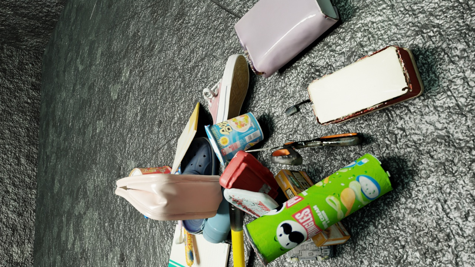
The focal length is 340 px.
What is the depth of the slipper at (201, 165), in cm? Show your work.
Edges: (198, 137), (198, 233)
Real size across the view ~ 24.8 cm
Size in pixels = 233 - 137 = 96 px
Depth = focal length * real size / size in pixels = 340 * 24.8 / 96 = 87.8 cm
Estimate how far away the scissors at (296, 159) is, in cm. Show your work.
Edges: (245, 151), (360, 134)
Real size across the view ~ 21.1 cm
Size in pixels = sqrt((360 - 245)**2 + (151 - 134)**2) = 116 px
Depth = focal length * real size / size in pixels = 340 * 21.1 / 116 = 61.8 cm
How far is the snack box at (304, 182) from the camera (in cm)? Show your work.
Edges: (283, 169), (336, 244)
Real size across the view ~ 16.8 cm
Size in pixels = sqrt((336 - 283)**2 + (244 - 169)**2) = 92 px
Depth = focal length * real size / size in pixels = 340 * 16.8 / 92 = 62.1 cm
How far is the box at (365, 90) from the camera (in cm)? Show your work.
Edges: (312, 105), (417, 68)
Real size across the view ~ 18.8 cm
Size in pixels = sqrt((417 - 312)**2 + (105 - 68)**2) = 111 px
Depth = focal length * real size / size in pixels = 340 * 18.8 / 111 = 57.6 cm
